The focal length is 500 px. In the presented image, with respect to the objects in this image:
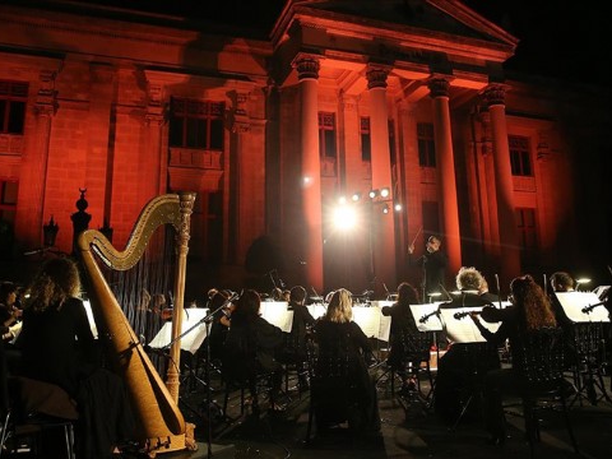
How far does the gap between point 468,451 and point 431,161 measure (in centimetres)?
1978

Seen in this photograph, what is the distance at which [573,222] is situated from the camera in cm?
2602

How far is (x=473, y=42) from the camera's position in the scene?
21.6 metres

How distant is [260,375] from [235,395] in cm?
229

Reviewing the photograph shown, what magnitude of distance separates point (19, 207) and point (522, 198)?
74.4ft

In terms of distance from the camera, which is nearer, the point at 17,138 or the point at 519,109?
the point at 17,138

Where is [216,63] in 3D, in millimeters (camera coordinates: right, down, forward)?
(-3740, -6957, 21292)

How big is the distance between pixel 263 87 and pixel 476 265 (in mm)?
12553

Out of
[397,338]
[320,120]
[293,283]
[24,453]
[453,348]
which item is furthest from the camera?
[320,120]

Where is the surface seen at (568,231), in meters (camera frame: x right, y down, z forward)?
(13.81, 0.10, 26.03)

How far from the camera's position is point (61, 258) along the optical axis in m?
4.41

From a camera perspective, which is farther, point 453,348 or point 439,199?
point 439,199

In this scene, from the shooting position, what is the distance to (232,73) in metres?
21.4

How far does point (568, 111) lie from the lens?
89.2 ft

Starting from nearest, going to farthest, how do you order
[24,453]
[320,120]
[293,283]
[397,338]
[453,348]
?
[24,453]
[453,348]
[397,338]
[293,283]
[320,120]

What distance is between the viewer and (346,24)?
19.7 meters

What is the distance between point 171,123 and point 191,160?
1.80 m

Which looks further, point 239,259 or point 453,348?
point 239,259

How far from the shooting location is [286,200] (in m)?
21.1

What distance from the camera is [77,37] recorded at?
19967mm

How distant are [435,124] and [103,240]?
57.8 ft

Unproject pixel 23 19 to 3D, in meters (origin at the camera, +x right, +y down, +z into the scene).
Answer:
(-10.56, -7.86, 19.40)

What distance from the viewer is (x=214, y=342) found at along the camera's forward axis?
325 inches
